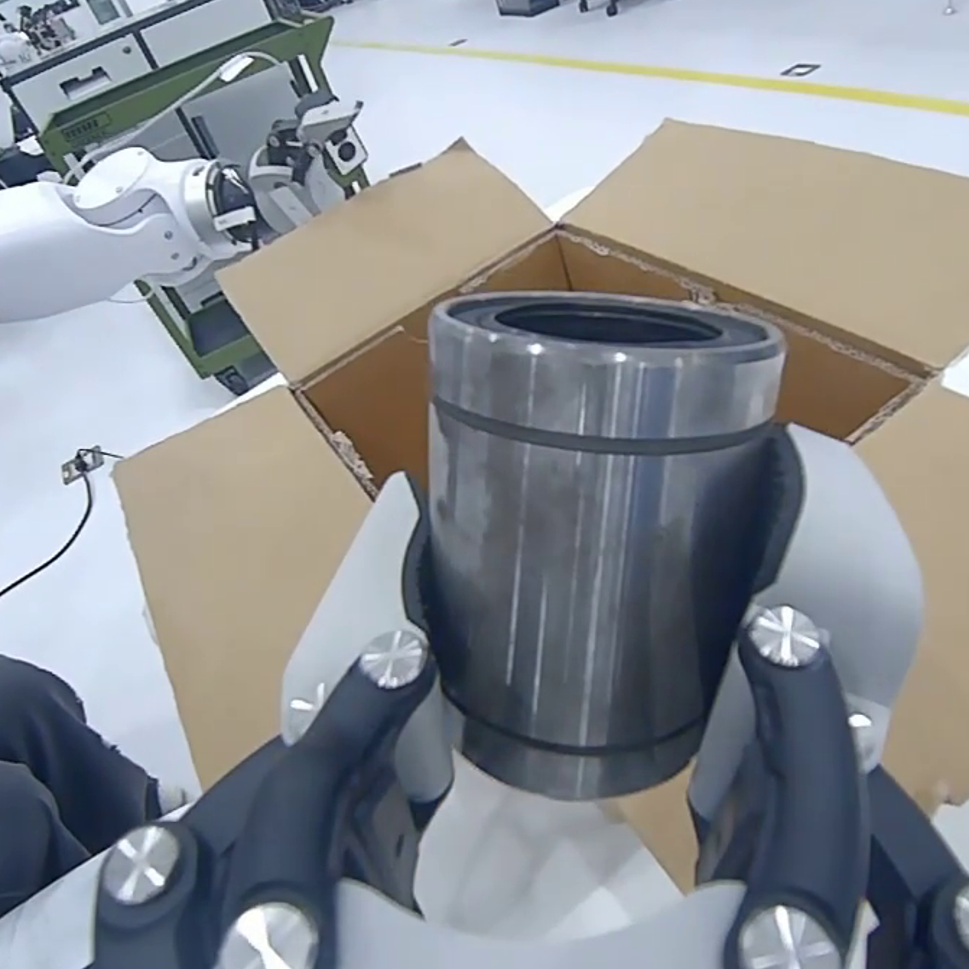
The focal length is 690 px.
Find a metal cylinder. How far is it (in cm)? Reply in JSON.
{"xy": [600, 438], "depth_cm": 8.0}
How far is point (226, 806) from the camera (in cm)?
8.1
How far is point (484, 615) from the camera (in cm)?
9.4
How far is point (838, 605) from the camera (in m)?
0.085
